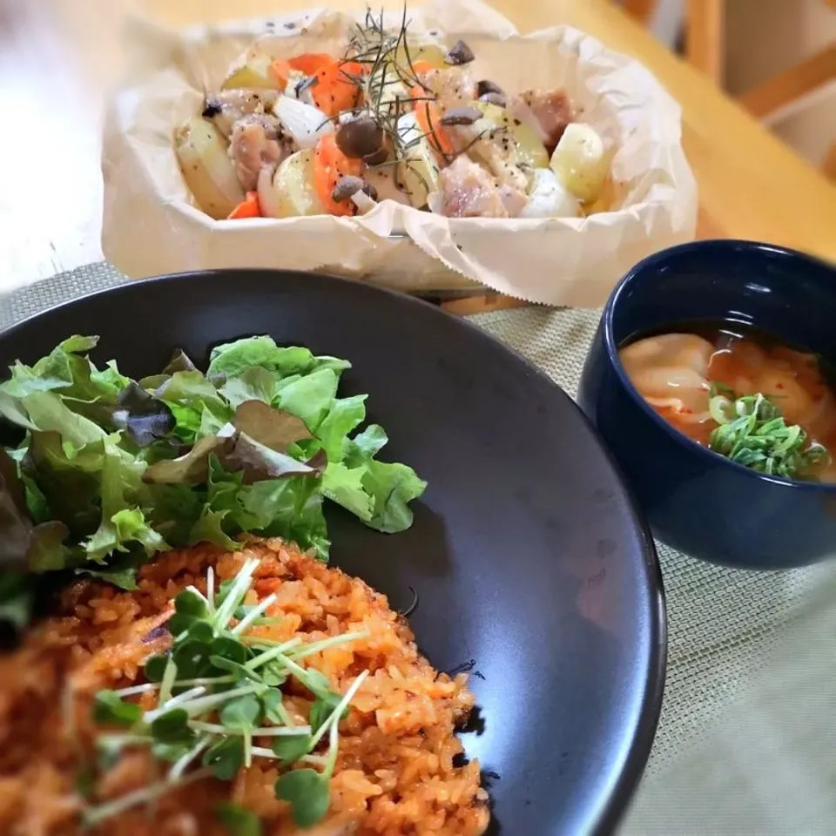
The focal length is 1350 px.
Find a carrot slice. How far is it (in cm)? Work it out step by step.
Pixel: (333, 173)
Edge pixels: (327, 133), (339, 214)
Size in pixels = √((339 − 327)² + (214 − 133)²) = 82 px
True size ≈ 3.8 cm
Distance from the camera = focal length × true size / size in pixels = 1350 × 3.8 / 82 = 62.6 cm
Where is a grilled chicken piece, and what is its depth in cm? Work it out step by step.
Pixel: (255, 148)
Edge pixels: (245, 191), (264, 116)
Size in pixels = √((264 − 245)² + (191 − 116)²) = 77 px
True size ≈ 3.6 cm
Distance from the camera = focal length × true size / size in pixels = 1350 × 3.6 / 77 = 63.1 cm
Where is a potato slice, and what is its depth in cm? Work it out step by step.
Pixel: (207, 167)
Edge pixels: (189, 119), (226, 216)
Size in pixels = √((226 − 189)² + (216 − 119)²) = 104 px
True size ≈ 4.8 cm
Distance from the camera = focal length × true size / size in pixels = 1350 × 4.8 / 104 = 62.3 cm
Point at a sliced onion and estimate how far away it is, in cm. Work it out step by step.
Pixel: (549, 198)
Edge pixels: (532, 182), (576, 217)
Size in pixels = √((576 − 532)² + (217 − 182)²) = 56 px
True size ≈ 2.6 cm
Distance from the camera = focal length × true size / size in pixels = 1350 × 2.6 / 56 = 62.7 cm
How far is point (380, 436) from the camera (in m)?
0.519
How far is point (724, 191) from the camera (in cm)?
67.8
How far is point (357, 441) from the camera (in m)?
0.519
